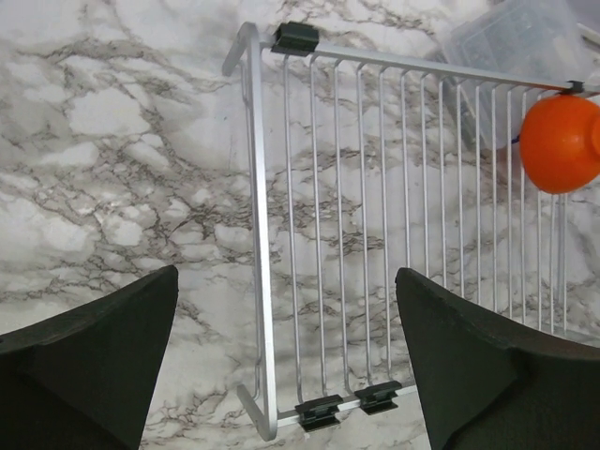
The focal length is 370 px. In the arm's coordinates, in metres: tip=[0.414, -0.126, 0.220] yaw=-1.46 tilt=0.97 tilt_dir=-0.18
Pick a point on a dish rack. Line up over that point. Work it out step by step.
Dish rack: pixel (371, 173)
Where the gripper would land: (209, 258)
Error right in the image ≈ 0.169 m
Error up in the image ≈ 0.089 m
Image right, in the arm's axes = (cos(yaw), sin(yaw)) = (cos(-1.46), sin(-1.46)) = (0.111, -0.994)
Image up, in the arm's axes = (-sin(yaw), cos(yaw)) = (0.994, 0.111)
Move = error right · image right + error up · image up = 0.169 · (0.111, -0.994) + 0.089 · (0.994, 0.111) = (0.107, -0.158) m
New position = tip + move = (0.414, -0.126) + (0.107, -0.158) = (0.521, -0.284) m
Length of the move = √(0.107² + (-0.158)²) = 0.191 m
Already lined up (within 0.02 m)? 0.191 ≥ 0.02, so no
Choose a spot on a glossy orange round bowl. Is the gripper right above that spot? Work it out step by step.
Glossy orange round bowl: pixel (559, 140)
Where the gripper would land: (209, 258)
Error right in the image ≈ 0.339 m
Error up in the image ≈ 0.121 m
Image right, in the arm's axes = (cos(yaw), sin(yaw)) = (cos(-1.46), sin(-1.46)) = (0.111, -0.994)
Image up, in the arm's axes = (-sin(yaw), cos(yaw)) = (0.994, 0.111)
Move = error right · image right + error up · image up = 0.339 · (0.111, -0.994) + 0.121 · (0.994, 0.111) = (0.158, -0.324) m
New position = tip + move = (0.414, -0.126) + (0.158, -0.324) = (0.572, -0.450) m
Length of the move = √(0.158² + (-0.324)²) = 0.360 m
Lined up (within 0.02 m)? 0.360 ≥ 0.02, so no
